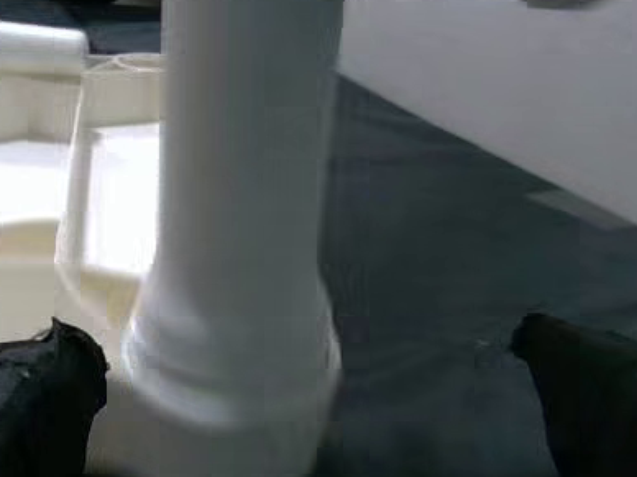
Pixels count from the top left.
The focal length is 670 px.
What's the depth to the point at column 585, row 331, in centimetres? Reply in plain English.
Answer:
The camera sees the point at column 585, row 331 at a depth of 9.6 cm.
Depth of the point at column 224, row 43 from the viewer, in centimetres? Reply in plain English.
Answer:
The point at column 224, row 43 has a depth from the camera of 12.1 cm.
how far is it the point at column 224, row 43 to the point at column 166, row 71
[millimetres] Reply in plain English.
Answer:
The point at column 166, row 71 lies at a distance from the point at column 224, row 43 of about 15 mm.
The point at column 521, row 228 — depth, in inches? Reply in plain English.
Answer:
The point at column 521, row 228 is at a depth of 15.5 in.
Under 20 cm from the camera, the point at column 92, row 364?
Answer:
yes
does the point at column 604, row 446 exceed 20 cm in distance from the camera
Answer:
no
